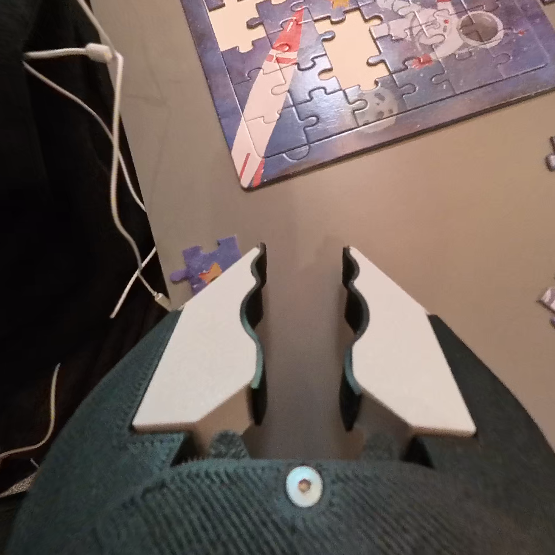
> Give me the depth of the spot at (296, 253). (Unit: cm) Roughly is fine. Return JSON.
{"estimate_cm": 17}
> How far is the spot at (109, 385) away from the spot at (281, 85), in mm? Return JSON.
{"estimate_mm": 190}
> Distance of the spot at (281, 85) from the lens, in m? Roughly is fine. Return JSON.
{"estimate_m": 0.19}
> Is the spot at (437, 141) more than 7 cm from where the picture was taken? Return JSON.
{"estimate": true}
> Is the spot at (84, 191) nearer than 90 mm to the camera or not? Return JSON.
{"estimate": false}
